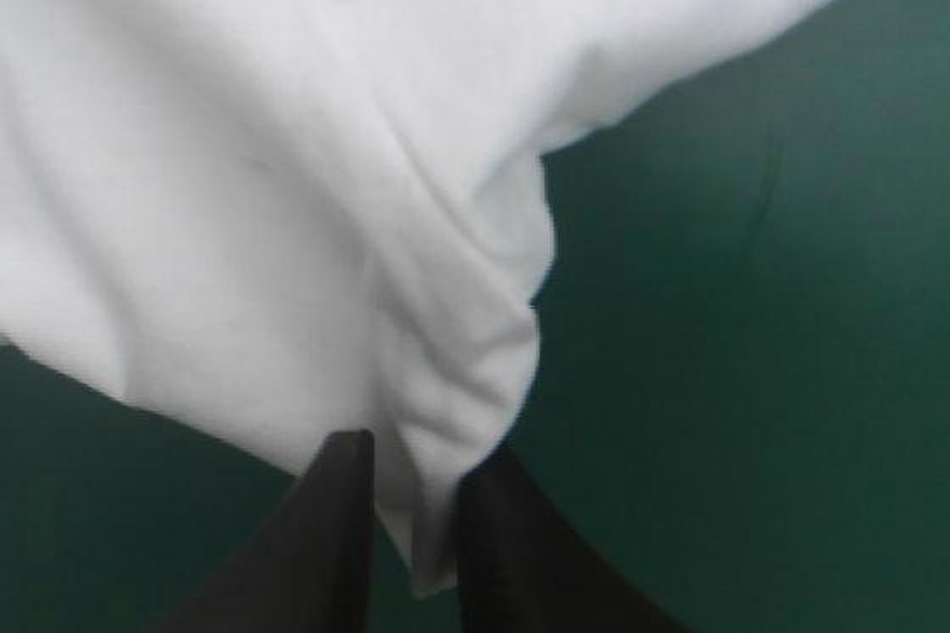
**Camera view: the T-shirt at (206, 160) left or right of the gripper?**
Left

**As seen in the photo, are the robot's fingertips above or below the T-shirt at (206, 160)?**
Below

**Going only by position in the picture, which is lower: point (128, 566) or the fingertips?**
Point (128, 566)

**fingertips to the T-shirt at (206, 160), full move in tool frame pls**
Left by 1.3 inches / up by 1.7 inches / forward by 1.1 inches

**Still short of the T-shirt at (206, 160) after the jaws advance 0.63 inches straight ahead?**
Yes

